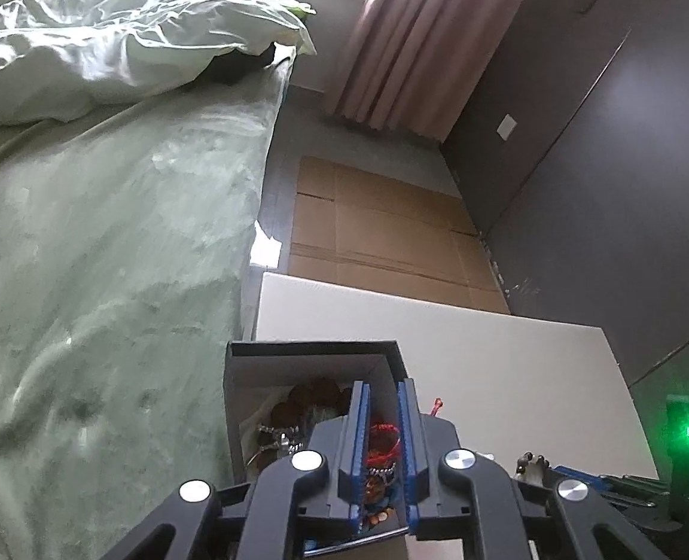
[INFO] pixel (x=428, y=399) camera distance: 27.6 centimetres.
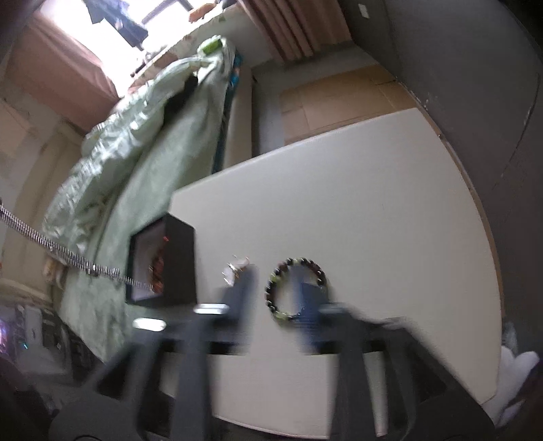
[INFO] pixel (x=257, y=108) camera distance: 118.8 centimetres.
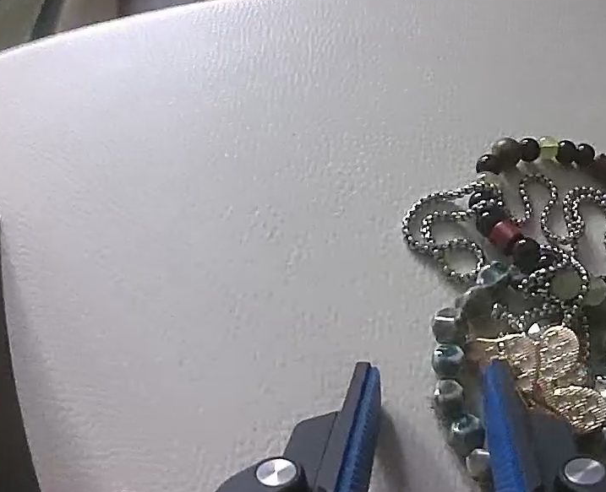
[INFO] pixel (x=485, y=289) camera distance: 13.0 centimetres.
